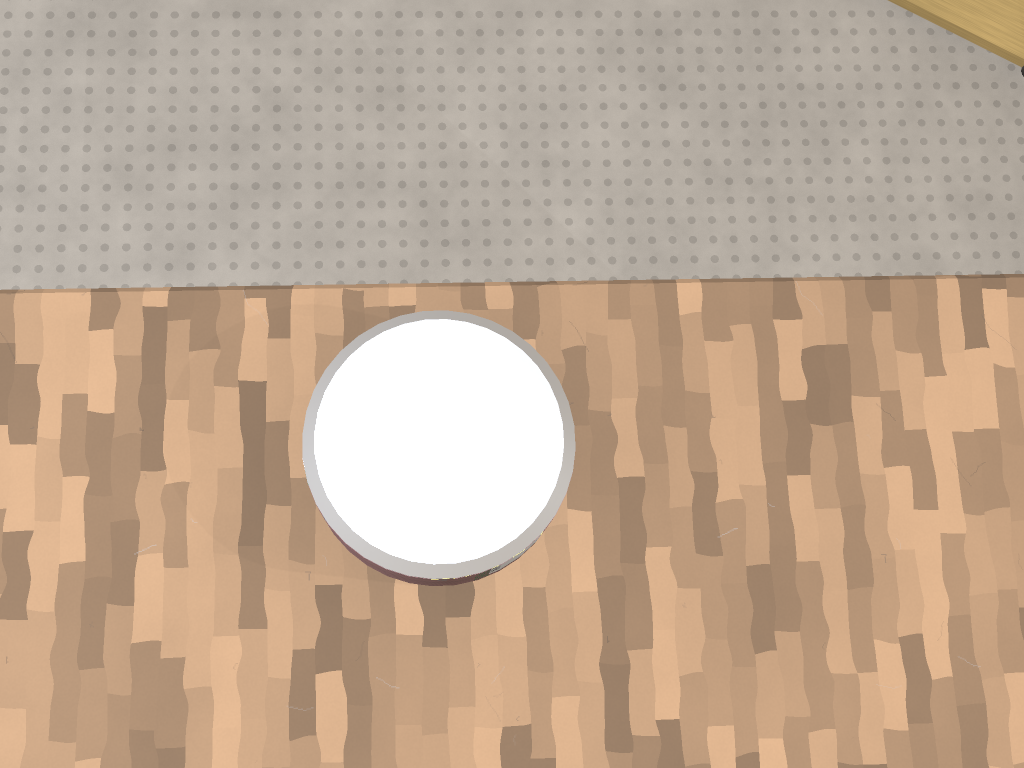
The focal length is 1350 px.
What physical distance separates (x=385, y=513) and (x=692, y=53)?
1082 millimetres

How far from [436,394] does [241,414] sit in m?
0.073

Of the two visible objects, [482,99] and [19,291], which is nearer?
[19,291]

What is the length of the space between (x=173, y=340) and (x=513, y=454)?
0.412ft

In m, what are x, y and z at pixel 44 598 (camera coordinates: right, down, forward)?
(-0.150, 0.069, 0.430)

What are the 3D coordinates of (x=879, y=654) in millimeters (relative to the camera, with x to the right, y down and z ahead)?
(121, 89, 443)

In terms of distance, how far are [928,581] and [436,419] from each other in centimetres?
17.5

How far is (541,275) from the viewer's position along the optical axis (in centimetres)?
133.0

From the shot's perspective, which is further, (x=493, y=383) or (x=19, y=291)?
(x=19, y=291)

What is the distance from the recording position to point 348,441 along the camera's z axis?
0.413 m

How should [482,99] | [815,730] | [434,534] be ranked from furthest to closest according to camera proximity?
[482,99]
[815,730]
[434,534]

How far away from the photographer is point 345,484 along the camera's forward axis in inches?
16.13

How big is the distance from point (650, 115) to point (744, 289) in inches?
37.05

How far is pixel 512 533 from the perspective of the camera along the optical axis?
1.343 ft

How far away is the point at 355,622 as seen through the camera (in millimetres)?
435

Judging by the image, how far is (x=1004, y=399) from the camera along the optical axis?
46.6cm

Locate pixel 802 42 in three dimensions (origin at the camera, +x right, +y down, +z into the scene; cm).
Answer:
(30.4, -35.7, 140.6)

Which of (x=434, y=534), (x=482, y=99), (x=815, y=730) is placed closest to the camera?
(x=434, y=534)

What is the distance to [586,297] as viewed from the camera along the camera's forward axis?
465 mm

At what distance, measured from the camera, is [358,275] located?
4.325ft

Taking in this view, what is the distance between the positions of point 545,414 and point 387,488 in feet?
0.177

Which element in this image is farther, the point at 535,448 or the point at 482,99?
the point at 482,99

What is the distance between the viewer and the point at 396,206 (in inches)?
52.64
